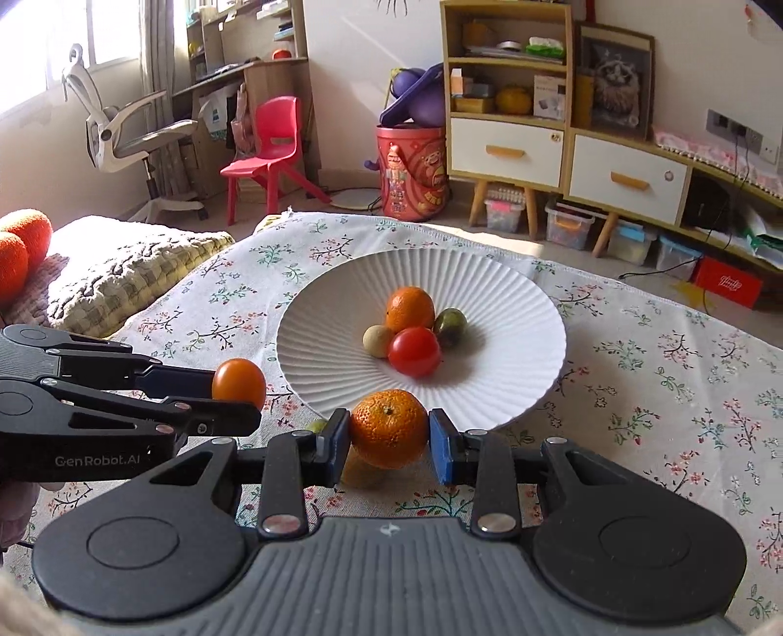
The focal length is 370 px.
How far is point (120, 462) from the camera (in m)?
0.090
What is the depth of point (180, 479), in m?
0.070
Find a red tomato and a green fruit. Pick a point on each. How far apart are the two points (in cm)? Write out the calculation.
Red tomato: at (414, 352), depth ≈ 24.7 cm
Green fruit: at (449, 328), depth ≈ 27.0 cm
Difference across the image ≈ 3.3 cm
Depth difference = 27.0 - 24.7 = 2.3 cm
Straight-line distance = √(difference across the image² + depth difference²) = √(3.3² + 2.3²) = 4.0 cm
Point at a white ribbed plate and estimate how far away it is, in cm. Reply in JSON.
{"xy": [509, 356], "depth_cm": 25.0}
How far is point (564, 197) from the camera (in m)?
0.962
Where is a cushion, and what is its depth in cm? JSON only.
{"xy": [104, 270], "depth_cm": 35.2}
